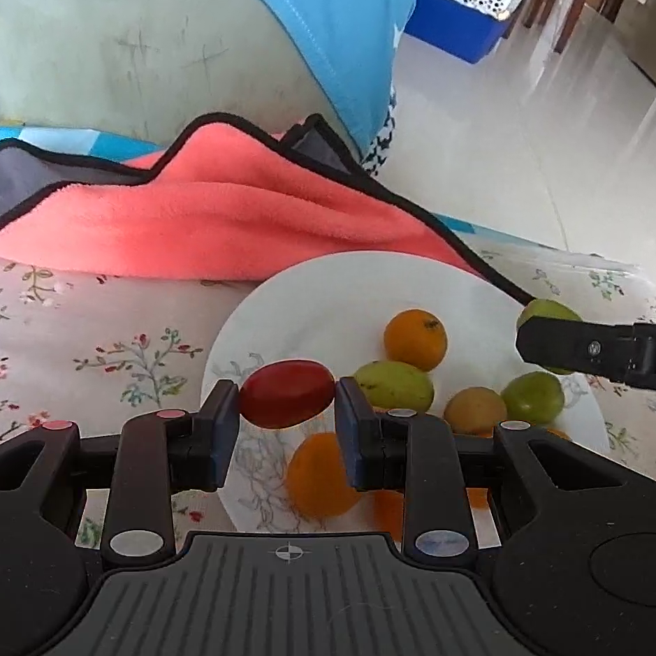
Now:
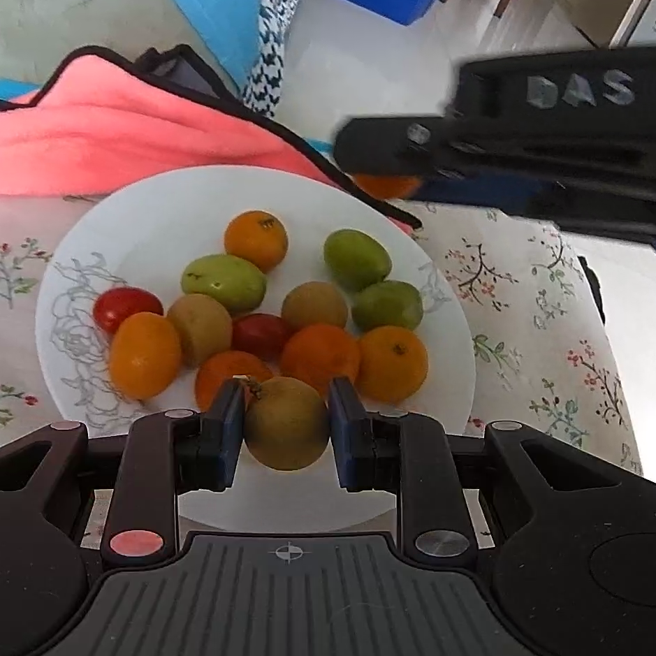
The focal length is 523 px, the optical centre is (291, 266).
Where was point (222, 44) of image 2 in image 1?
[354, 114]
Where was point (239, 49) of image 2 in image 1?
[370, 120]
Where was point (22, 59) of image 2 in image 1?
[131, 113]
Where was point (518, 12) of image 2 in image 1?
[573, 44]
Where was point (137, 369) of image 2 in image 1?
[326, 493]
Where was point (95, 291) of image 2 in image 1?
hidden
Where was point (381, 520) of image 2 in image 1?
hidden
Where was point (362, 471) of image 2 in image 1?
on the gripper
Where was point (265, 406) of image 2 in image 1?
hidden
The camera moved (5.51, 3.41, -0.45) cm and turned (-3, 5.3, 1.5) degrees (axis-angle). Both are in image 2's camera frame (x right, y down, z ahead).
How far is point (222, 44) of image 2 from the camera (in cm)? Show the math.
Same point in image 1: (354, 114)
Lens distortion: too large to triangulate
Depth by eye: about 33.5 cm
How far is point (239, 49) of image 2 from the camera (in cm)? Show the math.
Same point in image 1: (370, 120)
Lens distortion: too large to triangulate
Depth by eye: about 34.8 cm
